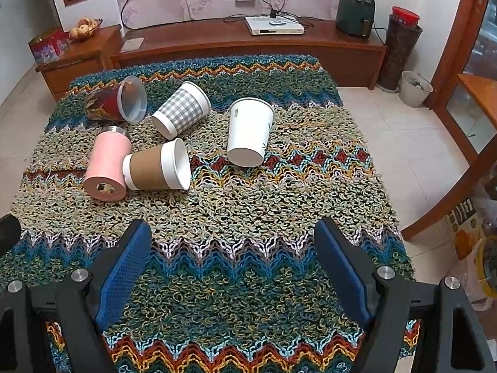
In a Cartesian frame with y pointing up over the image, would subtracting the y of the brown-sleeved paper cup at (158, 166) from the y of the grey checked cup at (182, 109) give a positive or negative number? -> positive
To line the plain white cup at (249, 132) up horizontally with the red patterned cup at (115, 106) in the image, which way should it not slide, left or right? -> right
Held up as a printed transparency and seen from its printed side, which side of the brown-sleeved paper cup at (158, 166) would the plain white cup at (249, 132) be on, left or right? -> right
